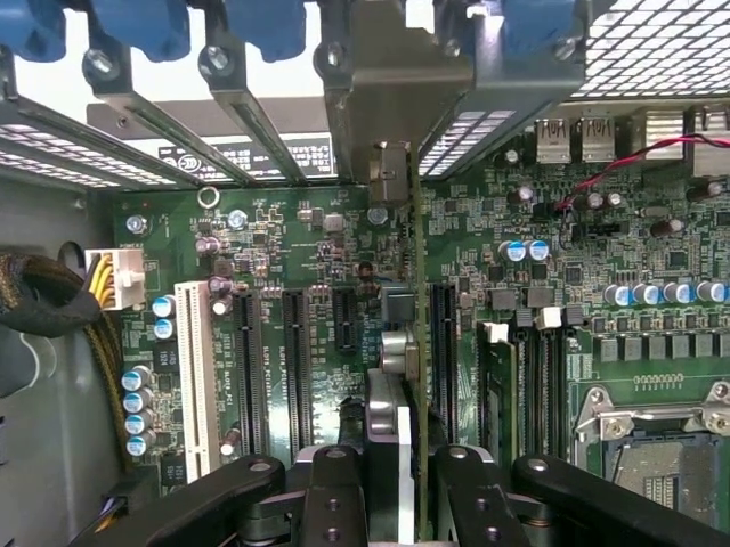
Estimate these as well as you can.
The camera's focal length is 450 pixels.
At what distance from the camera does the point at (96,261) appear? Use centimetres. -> 16.2 centimeters
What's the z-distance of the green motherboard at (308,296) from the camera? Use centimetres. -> 18.9 centimeters
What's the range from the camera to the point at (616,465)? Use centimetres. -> 19.5 centimeters
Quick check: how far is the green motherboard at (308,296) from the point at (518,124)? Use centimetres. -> 11.2 centimeters
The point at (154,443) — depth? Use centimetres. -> 18.9 centimeters
